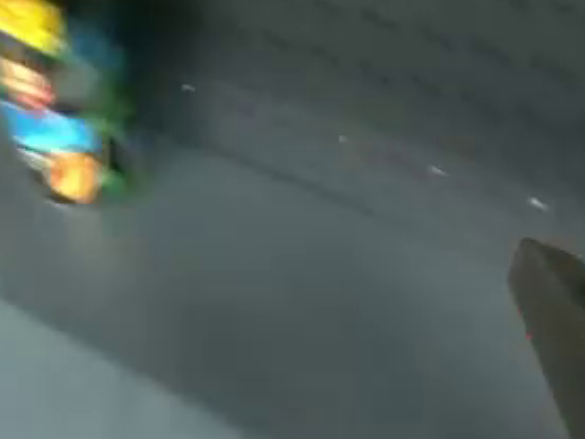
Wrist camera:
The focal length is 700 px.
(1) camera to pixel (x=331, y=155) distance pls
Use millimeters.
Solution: Roughly 412mm
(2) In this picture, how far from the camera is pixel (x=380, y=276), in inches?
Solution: Roughly 15.5in
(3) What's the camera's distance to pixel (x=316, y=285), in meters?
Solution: Roughly 0.389m
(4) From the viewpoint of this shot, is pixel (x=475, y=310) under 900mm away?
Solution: Yes
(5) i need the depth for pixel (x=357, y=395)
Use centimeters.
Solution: Roughly 34.3cm
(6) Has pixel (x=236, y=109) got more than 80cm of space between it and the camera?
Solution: No
